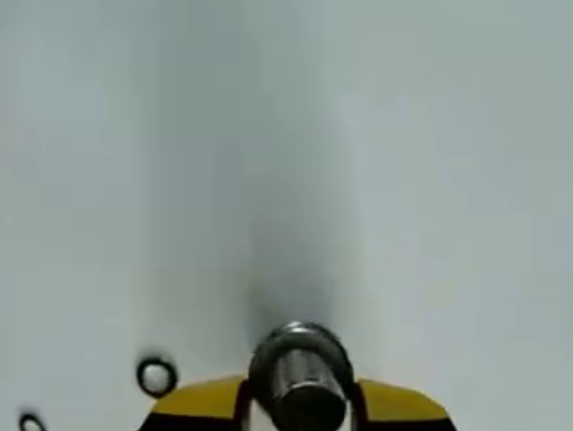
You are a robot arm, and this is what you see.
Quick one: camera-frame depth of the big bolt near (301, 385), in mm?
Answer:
86 millimetres.
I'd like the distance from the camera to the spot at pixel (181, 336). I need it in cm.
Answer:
14.9 centimetres.
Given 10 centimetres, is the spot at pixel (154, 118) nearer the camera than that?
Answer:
No.
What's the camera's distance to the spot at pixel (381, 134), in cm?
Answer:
16.8 centimetres.
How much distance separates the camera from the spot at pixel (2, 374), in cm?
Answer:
14.2 centimetres.
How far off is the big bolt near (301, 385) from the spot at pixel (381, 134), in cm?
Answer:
12.0 centimetres.
